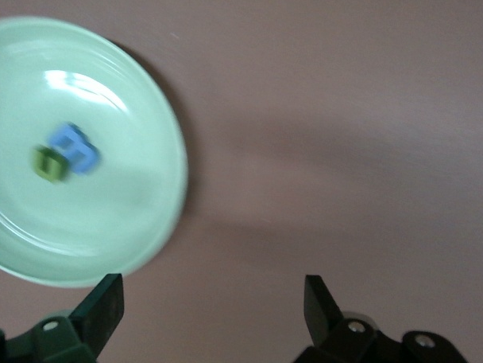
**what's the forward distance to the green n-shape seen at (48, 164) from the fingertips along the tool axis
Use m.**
0.083 meters

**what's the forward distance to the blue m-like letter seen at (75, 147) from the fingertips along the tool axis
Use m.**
0.083 meters

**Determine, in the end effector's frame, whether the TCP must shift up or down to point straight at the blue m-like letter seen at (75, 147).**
up

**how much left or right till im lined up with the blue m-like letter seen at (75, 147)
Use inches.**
4.5 inches left

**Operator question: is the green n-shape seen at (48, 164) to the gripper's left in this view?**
yes

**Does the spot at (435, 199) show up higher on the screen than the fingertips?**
yes

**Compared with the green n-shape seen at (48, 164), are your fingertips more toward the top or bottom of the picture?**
bottom

